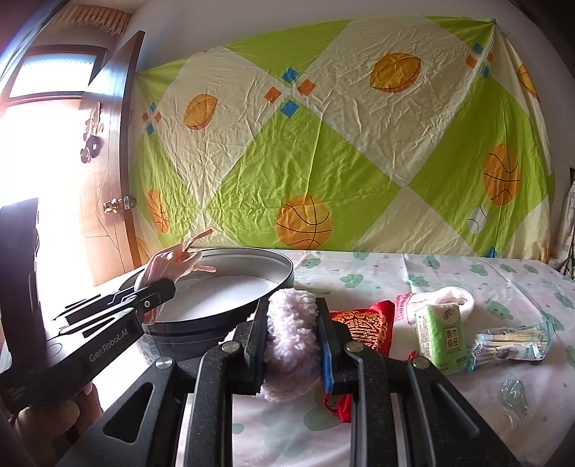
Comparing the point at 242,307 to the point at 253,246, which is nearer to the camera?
the point at 242,307

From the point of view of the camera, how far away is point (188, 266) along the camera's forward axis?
200 millimetres

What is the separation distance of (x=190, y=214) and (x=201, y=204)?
6.2 centimetres

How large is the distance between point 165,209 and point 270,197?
42.4 cm

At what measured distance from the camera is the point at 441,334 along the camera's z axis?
14.6 cm

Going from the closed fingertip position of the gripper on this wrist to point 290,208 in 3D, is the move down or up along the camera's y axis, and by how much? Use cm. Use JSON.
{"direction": "up", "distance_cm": 13.4}

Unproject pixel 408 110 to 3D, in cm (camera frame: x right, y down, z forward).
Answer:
(26.9, -31.2, 37.6)

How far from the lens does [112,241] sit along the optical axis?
791 mm

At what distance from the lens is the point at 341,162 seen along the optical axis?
1.532ft

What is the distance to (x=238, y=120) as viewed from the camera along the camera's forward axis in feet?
1.695

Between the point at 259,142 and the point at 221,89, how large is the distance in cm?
22.6

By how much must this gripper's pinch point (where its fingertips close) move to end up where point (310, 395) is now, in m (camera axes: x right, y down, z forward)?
(0.017, 0.094, 0.033)

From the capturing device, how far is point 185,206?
0.658 meters

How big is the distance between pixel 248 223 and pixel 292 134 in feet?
0.870

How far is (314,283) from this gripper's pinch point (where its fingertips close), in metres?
0.273

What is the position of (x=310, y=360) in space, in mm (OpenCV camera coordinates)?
(8, 44, 78)

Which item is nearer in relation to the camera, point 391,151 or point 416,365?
point 416,365

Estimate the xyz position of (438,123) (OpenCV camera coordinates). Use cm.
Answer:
(33.9, -28.2, 36.0)

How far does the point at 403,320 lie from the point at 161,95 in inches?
37.97

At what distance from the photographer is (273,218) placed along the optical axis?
0.570 m

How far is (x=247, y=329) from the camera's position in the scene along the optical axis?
0.092 meters

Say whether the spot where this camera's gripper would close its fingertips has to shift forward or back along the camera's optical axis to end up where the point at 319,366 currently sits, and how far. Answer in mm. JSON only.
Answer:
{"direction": "back", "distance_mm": 50}

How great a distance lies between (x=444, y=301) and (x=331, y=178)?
37.2cm

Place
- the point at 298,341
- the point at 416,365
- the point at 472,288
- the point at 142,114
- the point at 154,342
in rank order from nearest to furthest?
the point at 416,365, the point at 298,341, the point at 154,342, the point at 472,288, the point at 142,114

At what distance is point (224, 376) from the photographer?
0.194 ft

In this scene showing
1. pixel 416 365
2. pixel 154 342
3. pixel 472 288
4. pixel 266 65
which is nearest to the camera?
pixel 416 365
